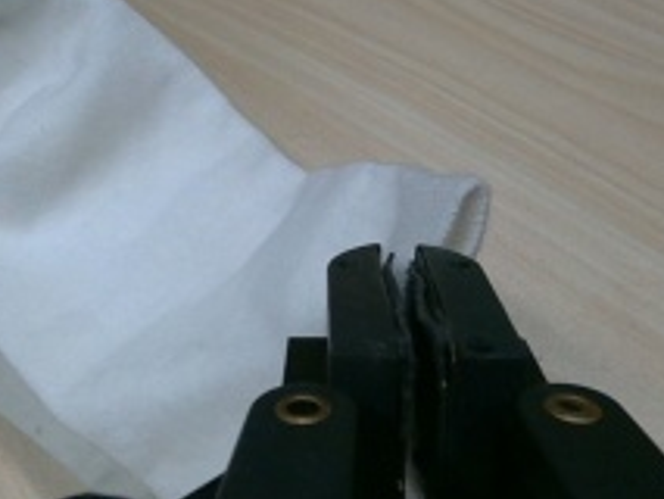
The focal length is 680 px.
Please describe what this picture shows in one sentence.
The picture shows a black two-fingered gripper positioned over a piece of white fabric that lies on a light wood-grain surface.

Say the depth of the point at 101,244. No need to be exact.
0.17 metres

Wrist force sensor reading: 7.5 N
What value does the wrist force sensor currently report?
The wrist force sensor reports 7.5 N.

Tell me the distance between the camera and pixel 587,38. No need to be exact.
0.23 metres

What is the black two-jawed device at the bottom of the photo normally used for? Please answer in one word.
Gripping

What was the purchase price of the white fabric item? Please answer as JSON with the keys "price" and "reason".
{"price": null, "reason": "The price cannot be determined from the photo."}

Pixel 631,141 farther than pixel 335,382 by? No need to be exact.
0.13 metres

